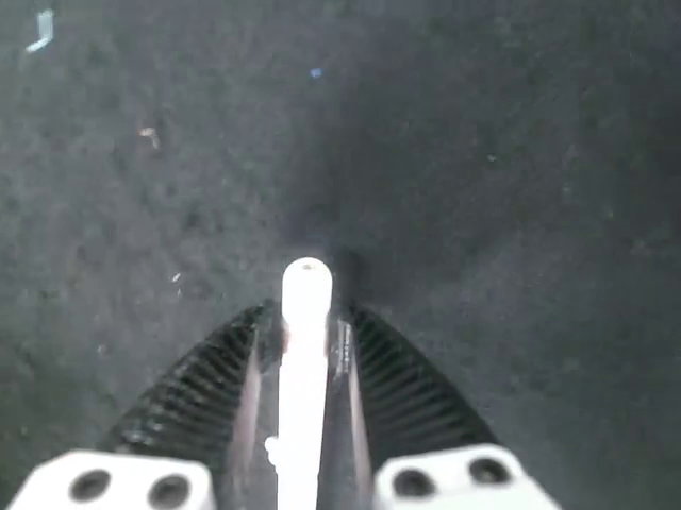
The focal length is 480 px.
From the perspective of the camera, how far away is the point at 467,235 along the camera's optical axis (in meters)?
0.119

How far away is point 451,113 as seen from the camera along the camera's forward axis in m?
0.105

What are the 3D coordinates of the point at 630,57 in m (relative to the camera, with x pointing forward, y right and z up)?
(0.098, 0.060, 0.038)

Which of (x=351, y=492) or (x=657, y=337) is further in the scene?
(x=351, y=492)

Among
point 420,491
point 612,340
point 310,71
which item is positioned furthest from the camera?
point 612,340

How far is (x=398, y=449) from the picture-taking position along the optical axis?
0.084 meters

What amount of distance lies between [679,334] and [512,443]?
58mm

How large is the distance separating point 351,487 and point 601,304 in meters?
0.102

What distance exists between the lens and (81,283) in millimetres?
132

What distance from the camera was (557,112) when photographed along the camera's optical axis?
0.340 feet

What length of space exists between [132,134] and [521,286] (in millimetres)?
102

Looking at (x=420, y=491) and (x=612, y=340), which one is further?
(x=612, y=340)

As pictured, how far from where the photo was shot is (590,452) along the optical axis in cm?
15.4

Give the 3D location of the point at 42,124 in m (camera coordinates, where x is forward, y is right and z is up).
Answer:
(0.111, -0.067, 0.028)

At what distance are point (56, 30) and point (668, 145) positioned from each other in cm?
13.4

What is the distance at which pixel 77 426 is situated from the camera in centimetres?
16.1

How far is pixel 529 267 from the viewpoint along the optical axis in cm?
12.2

